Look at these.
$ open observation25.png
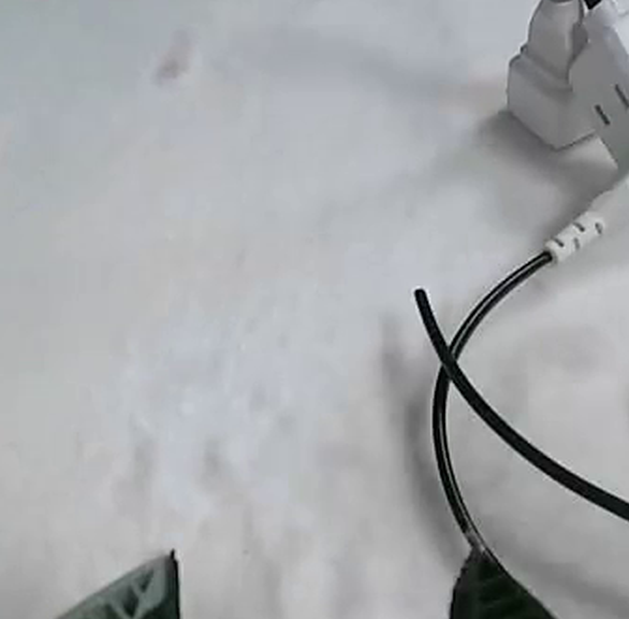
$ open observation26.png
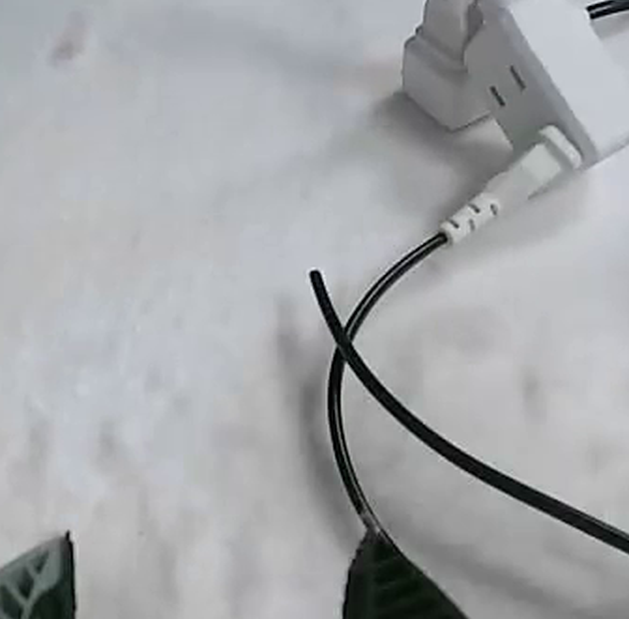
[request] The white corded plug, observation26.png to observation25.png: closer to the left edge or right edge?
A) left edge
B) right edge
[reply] B
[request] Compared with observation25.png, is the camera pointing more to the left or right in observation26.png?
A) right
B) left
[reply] A
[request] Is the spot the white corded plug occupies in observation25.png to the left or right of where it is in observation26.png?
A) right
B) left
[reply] A
